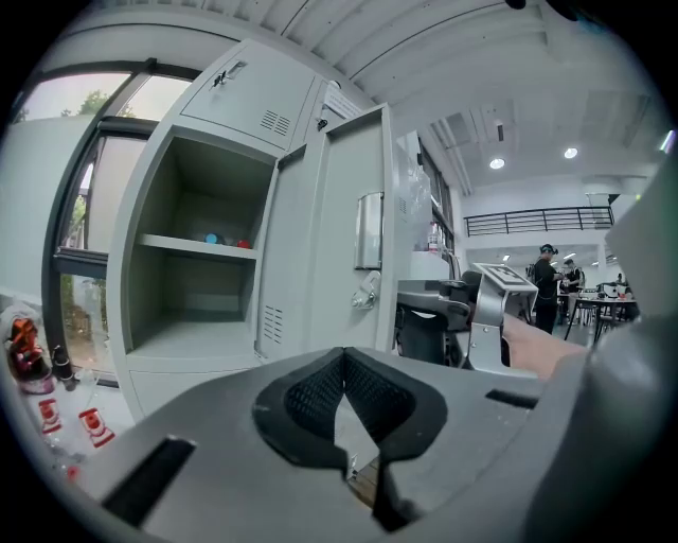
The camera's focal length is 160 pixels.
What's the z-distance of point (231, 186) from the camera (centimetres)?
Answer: about 41.1 cm
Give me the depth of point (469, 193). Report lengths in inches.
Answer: about 199.8 in
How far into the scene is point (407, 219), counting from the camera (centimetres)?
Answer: about 66.2 cm
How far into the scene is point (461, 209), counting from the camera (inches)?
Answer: about 204.4 in
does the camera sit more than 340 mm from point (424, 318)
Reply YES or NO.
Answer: NO
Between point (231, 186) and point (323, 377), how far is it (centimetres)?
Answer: about 57.1 cm
